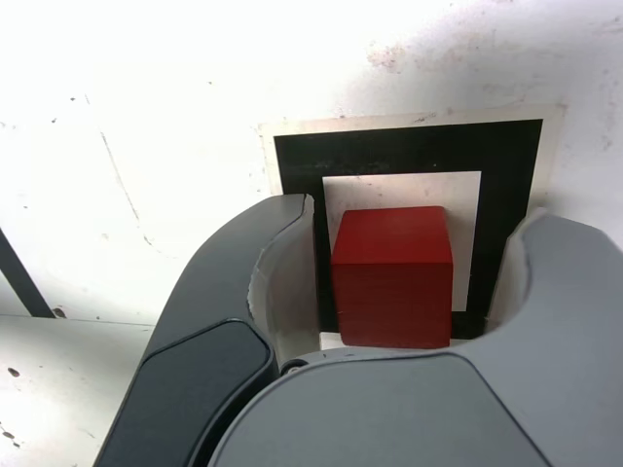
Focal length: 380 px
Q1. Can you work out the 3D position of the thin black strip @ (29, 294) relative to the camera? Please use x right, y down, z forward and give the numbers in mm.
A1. (-177, 38, 239)

